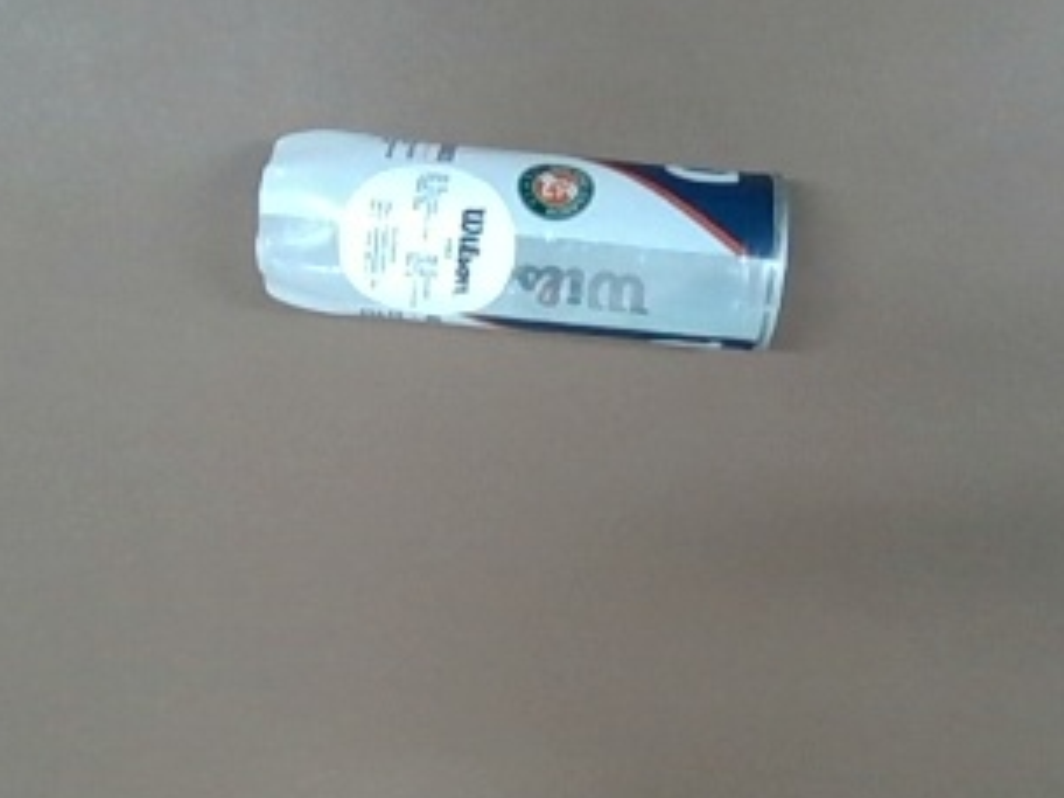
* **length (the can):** 8.2 in
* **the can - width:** 2.7 in
